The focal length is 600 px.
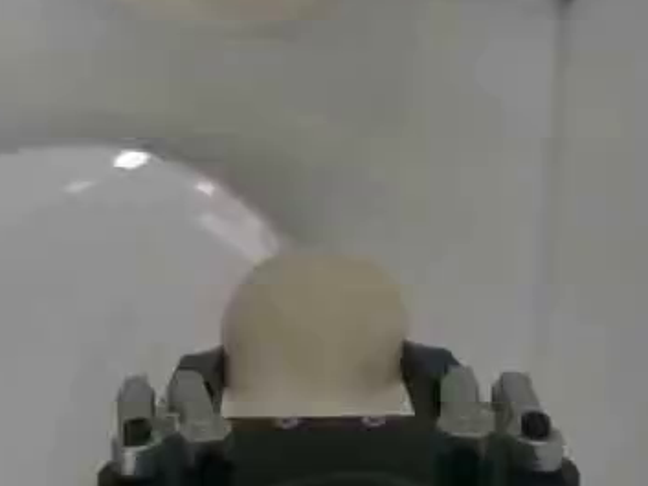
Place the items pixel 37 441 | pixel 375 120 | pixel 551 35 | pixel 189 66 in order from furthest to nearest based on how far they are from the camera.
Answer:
pixel 551 35 > pixel 375 120 > pixel 189 66 > pixel 37 441

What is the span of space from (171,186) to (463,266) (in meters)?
0.242

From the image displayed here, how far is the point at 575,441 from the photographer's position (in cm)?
47.5

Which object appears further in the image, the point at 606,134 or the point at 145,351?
the point at 606,134

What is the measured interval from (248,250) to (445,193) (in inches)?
6.89

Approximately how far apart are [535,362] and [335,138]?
252 mm

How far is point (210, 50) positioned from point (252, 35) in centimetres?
3.4

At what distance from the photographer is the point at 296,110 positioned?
0.435 metres

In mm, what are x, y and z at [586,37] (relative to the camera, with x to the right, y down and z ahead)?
(224, -176, 518)

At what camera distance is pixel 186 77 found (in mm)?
403

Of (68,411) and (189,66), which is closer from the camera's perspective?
(68,411)

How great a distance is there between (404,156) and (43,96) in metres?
0.264

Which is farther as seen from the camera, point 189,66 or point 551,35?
point 551,35

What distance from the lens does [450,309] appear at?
48.2 cm

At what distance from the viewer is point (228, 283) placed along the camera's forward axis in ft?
1.315

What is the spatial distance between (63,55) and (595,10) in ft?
1.416

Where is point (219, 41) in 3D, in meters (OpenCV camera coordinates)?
(-0.074, -0.142, 0.414)

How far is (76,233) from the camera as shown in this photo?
0.364m

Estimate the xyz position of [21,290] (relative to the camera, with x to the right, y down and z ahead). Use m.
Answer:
(-0.184, 0.029, 0.354)

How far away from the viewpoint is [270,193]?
425mm

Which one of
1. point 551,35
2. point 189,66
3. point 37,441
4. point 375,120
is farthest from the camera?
point 551,35

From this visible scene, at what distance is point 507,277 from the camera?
0.504 meters

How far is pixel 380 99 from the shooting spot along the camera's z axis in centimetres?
46.3
